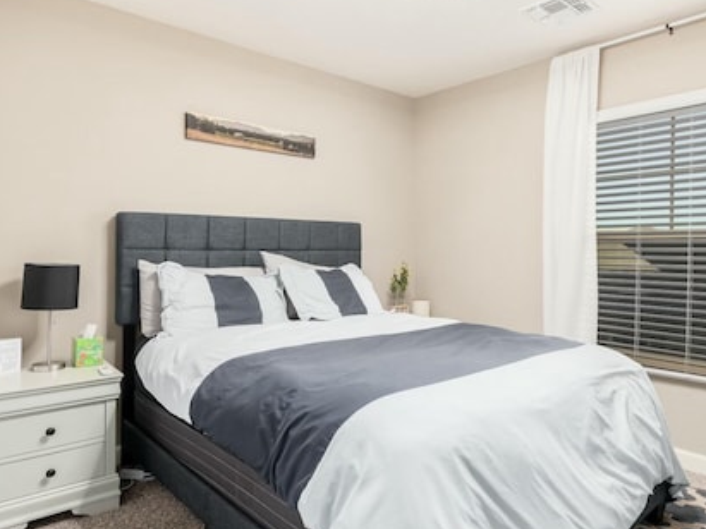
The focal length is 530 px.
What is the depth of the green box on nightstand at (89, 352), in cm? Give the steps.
Edge pixels: (72, 352), (103, 352)
Real size ≈ 16.3 cm
Size in pixels = 103 - 72 = 31 px
Depth = focal length · real size / size in pixels = 530 · 16.3 / 31 = 278.7 cm
